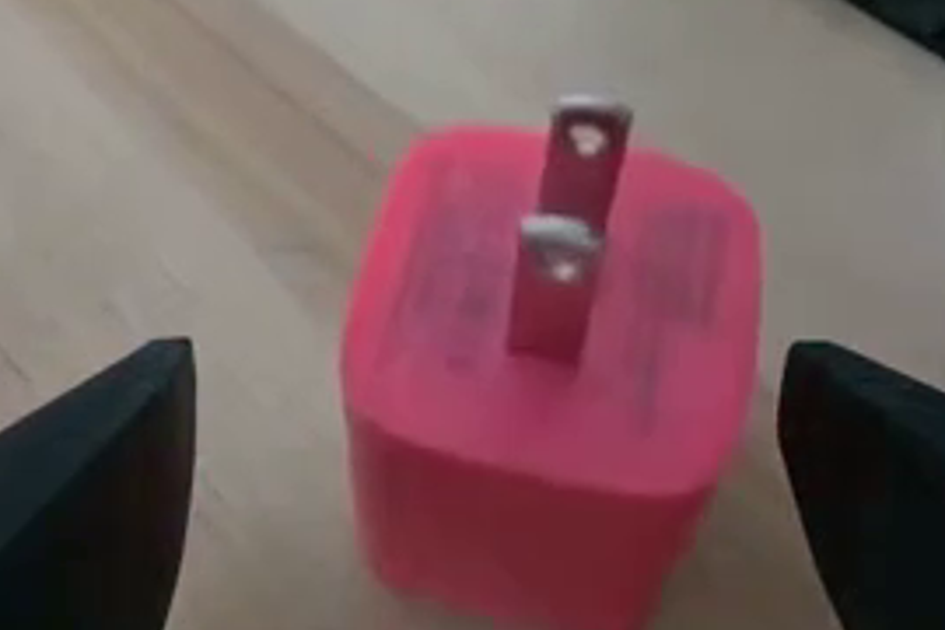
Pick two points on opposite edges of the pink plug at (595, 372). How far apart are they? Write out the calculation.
Physical size ≈ 3.7 cm
Edges: (347, 313), (752, 410)
Apparent size = √((752 − 347)² + (410 − 313)²) = 416 px
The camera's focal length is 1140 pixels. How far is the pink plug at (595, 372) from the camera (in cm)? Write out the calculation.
Depth = focal length × physical size ÷ apparent size = 1140 × 3.7 ÷ 416 = 10.1 cm
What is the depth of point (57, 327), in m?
0.156
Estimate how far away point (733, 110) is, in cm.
18.3
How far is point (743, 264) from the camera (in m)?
0.109
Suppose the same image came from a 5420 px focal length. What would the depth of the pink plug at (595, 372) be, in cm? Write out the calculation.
Depth = focal length × physical size ÷ apparent size = 5420 × 3.7 ÷ 416 = 48.2 cm
